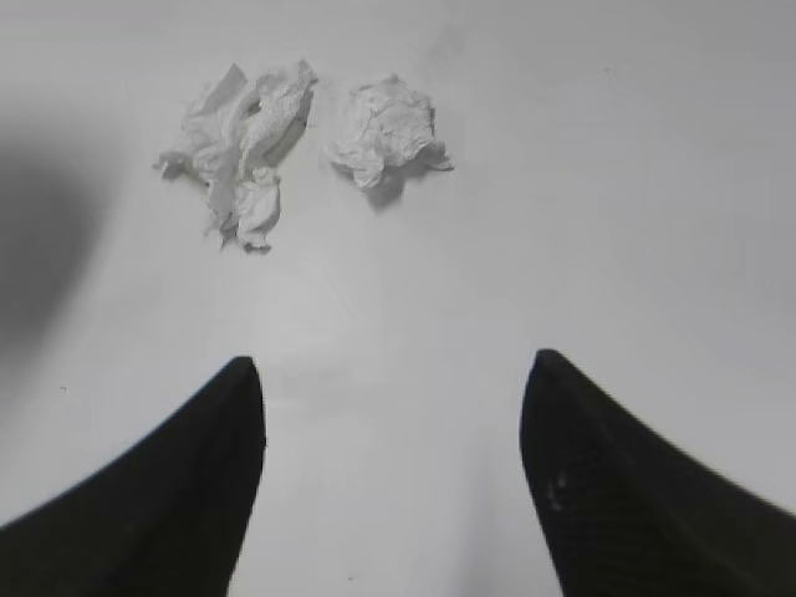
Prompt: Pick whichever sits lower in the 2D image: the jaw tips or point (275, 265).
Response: The jaw tips.

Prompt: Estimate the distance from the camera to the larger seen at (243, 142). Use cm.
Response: ~34.1 centimeters.

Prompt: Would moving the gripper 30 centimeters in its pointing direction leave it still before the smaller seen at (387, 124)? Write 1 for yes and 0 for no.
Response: 0

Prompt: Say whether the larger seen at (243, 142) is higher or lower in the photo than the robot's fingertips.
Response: Higher.

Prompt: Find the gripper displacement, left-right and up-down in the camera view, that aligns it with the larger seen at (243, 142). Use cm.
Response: Left: 8.0 centimeters; up: 0.0 centimeters.

